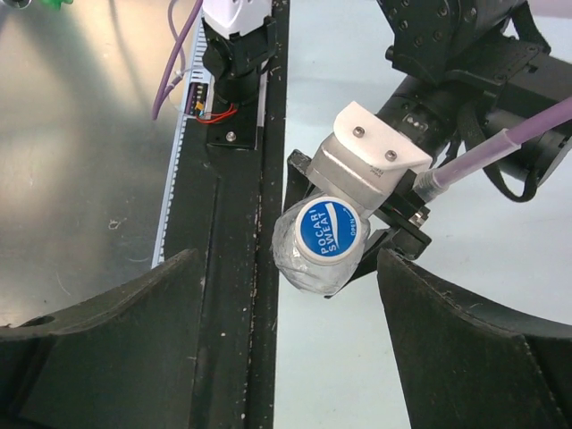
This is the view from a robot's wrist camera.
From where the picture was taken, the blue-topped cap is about 15.3 cm away.
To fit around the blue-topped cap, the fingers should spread 3.0 cm.
